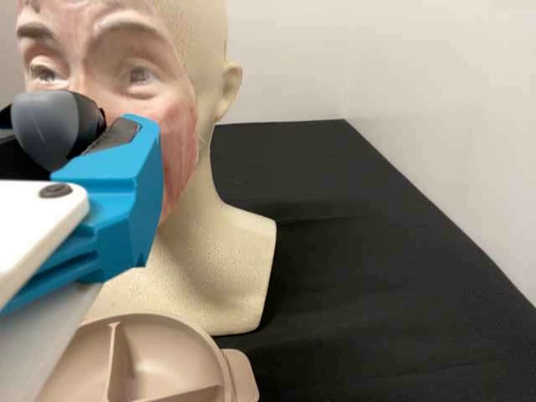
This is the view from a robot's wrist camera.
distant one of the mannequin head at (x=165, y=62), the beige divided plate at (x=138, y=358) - the beige divided plate
